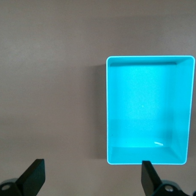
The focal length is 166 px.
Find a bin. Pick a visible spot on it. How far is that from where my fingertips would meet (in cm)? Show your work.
Where the fingertips would meet: pixel (94, 163), depth ≈ 16.4 cm
Bin: pixel (147, 107), depth ≈ 56.0 cm
Ahead = object depth − fingertip depth = 56.0 − 16.4 = 39.6 cm
Right of the fingertips ≈ 15.2 cm
Down from the fingertips ≈ -4.5 cm
Distance = √(ahead² + right² + down²) = √(39.6² + 15.2² + (-4.5)²) = 42.7 cm
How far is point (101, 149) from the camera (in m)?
0.592
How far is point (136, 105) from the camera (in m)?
0.561
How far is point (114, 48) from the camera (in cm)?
53.5
